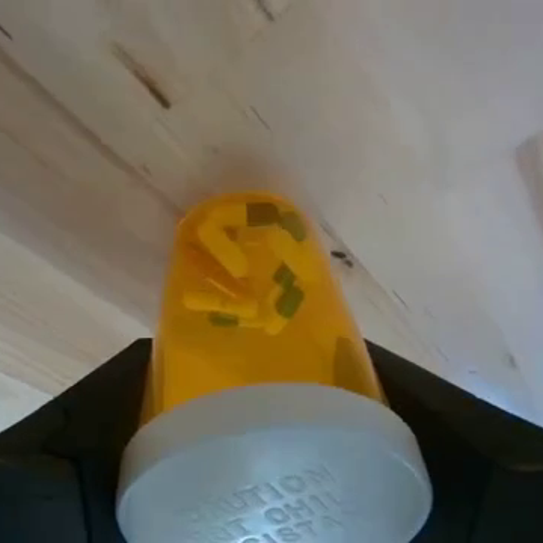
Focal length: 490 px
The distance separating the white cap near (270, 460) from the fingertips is 5cm.
